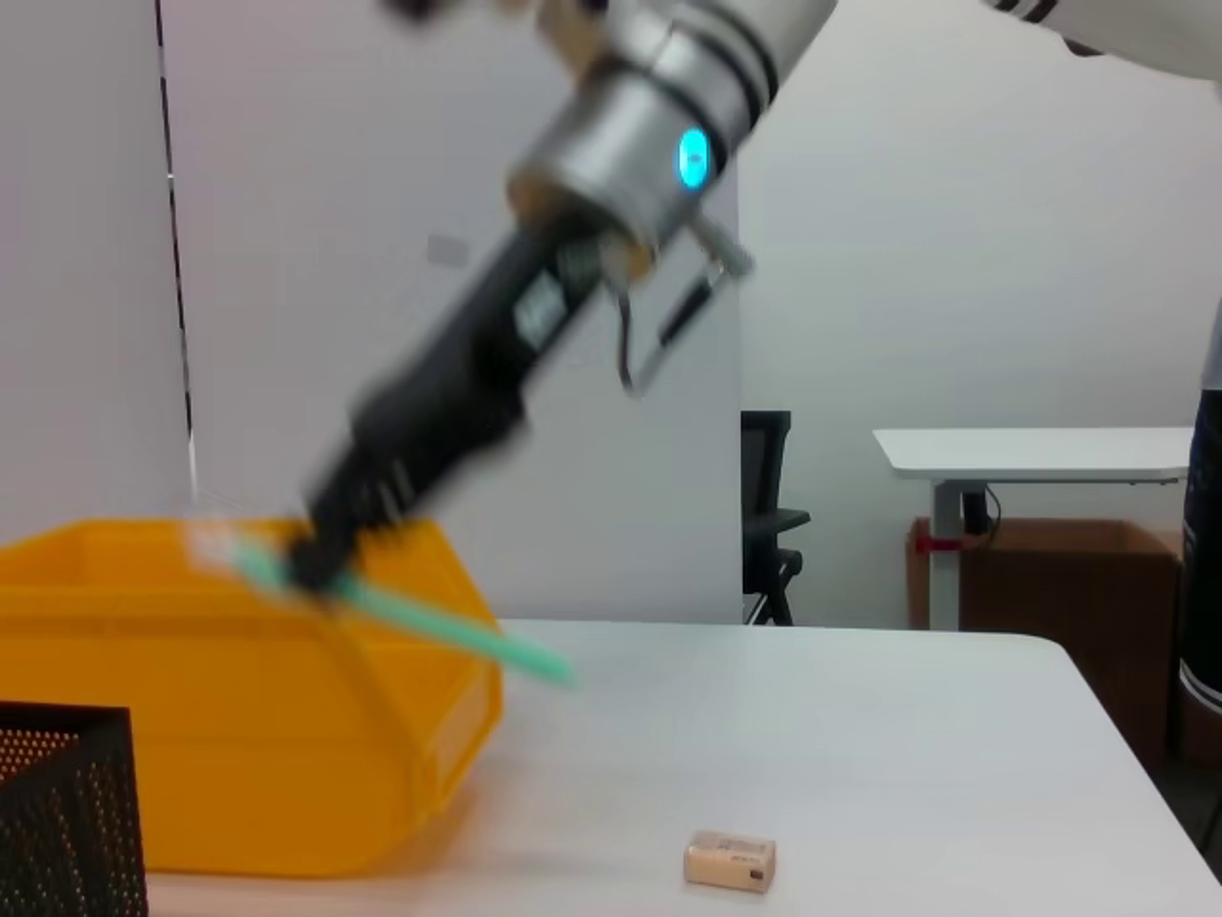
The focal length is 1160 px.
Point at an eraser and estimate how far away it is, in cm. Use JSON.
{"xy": [730, 860], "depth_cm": 44.2}
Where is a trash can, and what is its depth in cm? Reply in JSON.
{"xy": [231, 746], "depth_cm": 45.2}
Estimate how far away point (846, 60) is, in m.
2.49
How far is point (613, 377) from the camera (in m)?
0.82
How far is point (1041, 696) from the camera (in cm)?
63.9
